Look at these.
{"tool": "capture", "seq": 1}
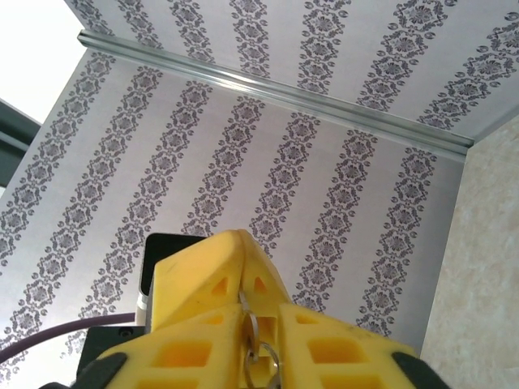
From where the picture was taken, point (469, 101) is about 569 millimeters away.
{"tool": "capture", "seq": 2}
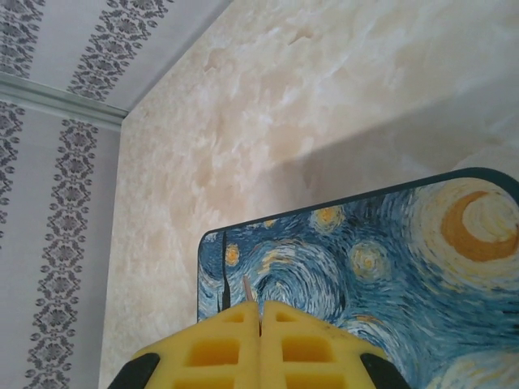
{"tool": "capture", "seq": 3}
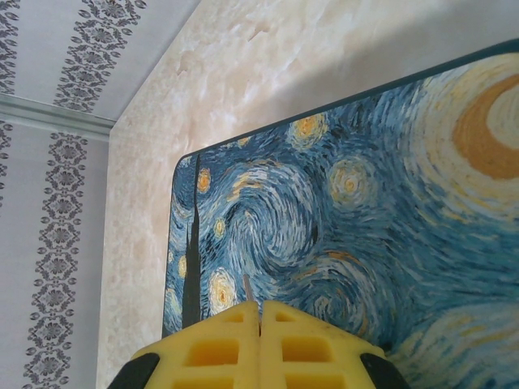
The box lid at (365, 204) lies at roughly 87 millimeters from the camera.
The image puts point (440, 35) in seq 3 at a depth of 147 millimeters.
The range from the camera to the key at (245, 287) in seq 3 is 120 millimeters.
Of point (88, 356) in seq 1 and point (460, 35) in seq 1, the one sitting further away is point (460, 35) in seq 1.
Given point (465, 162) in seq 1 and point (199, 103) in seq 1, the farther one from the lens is point (199, 103) in seq 1.
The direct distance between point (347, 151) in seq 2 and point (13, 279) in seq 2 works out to 628 millimeters.
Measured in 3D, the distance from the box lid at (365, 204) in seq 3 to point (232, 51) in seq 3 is 258 millimeters.
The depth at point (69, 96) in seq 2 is 645 millimeters.
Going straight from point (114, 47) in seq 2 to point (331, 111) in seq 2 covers 443 millimeters.
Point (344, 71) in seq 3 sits 190 millimeters from the camera.
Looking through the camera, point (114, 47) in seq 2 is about 516 millimeters away.
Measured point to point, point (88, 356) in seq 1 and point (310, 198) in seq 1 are 585 millimeters apart.
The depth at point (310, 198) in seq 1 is 692 millimeters.
